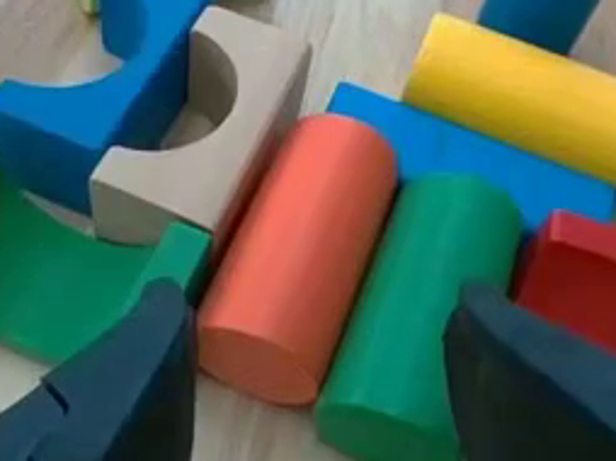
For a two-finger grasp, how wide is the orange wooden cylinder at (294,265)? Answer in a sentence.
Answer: From the image, the width of the orange wooden cylinder at (294,265) is estimated at 27 mm.
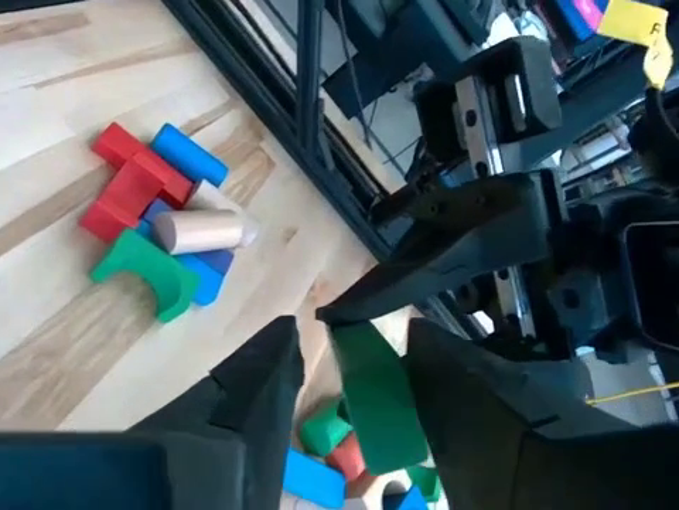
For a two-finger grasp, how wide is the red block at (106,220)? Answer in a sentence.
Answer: From the image, the width of the red block at (106,220) is estimated at 25 mm.
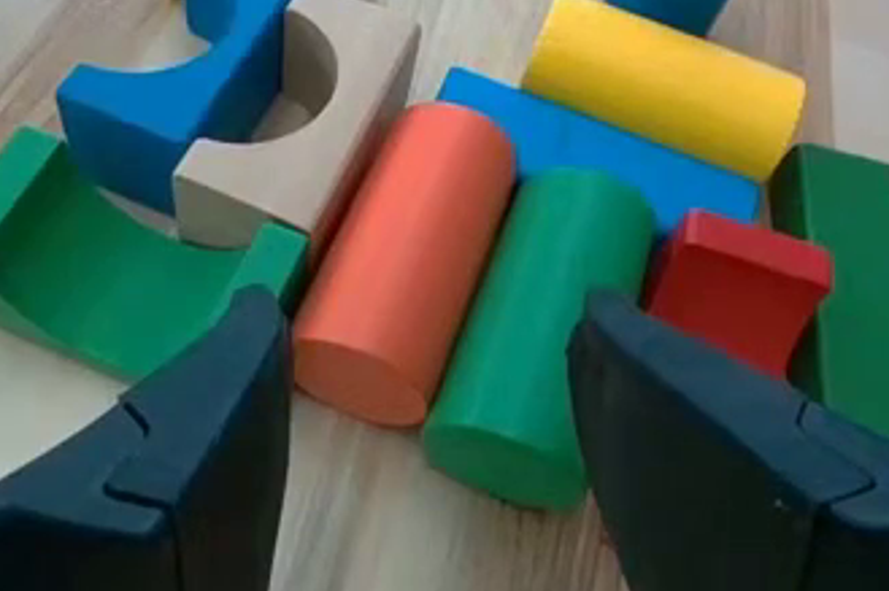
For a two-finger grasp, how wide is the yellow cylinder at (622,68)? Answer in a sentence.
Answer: From the image, the width of the yellow cylinder at (622,68) is estimated at 26 mm.
